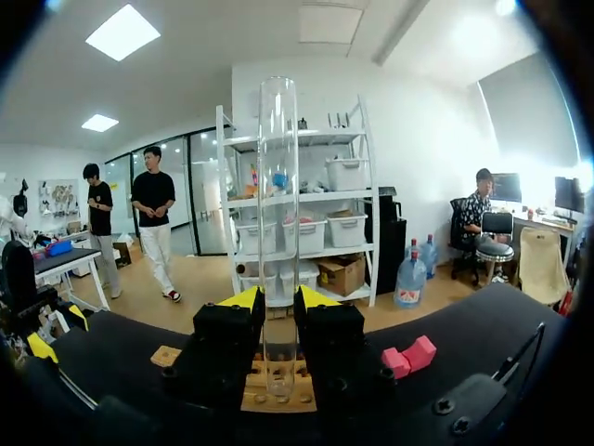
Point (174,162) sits 131.6 inches from the camera.
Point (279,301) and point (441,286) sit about 87.9 inches from each other.
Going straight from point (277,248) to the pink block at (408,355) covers 11.8 inches.
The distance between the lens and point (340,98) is 67.3 inches.
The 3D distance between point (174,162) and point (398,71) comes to 158.5 inches.
